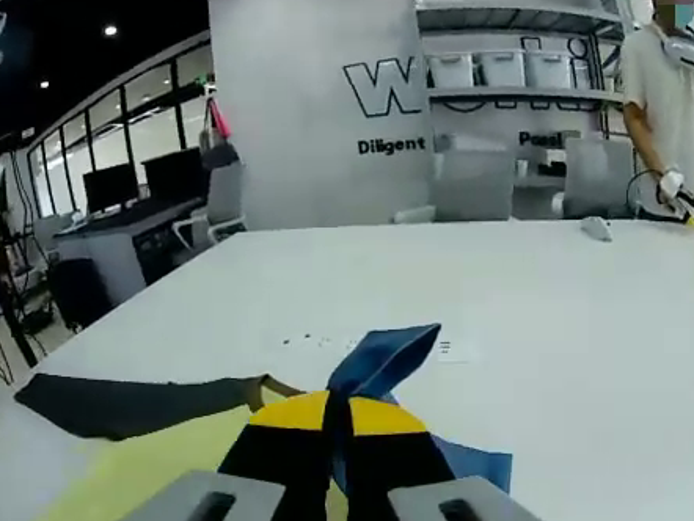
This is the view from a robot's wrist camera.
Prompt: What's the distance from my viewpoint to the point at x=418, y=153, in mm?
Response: 2437

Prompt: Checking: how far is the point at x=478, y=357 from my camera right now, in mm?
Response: 391

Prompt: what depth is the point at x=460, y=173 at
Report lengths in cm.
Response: 176.8

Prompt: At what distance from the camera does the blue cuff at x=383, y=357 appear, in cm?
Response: 13.1

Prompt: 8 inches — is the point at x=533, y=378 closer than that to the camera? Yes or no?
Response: No

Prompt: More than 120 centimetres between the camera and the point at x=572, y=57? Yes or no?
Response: Yes

